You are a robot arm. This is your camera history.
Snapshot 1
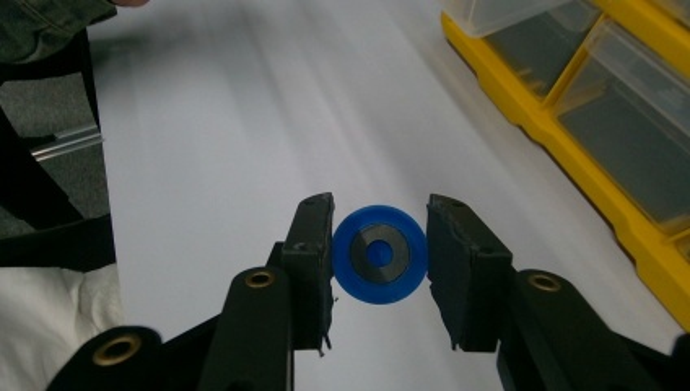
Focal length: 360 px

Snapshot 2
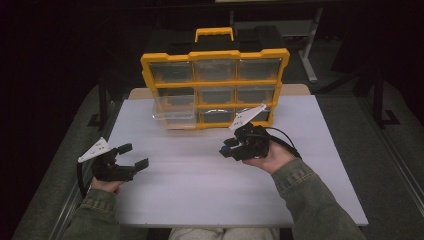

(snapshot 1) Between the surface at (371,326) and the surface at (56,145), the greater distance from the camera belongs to the surface at (56,145).
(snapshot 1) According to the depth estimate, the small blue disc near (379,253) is 8.8 cm from the camera.
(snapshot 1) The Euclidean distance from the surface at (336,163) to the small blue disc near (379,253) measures 20.8 cm.
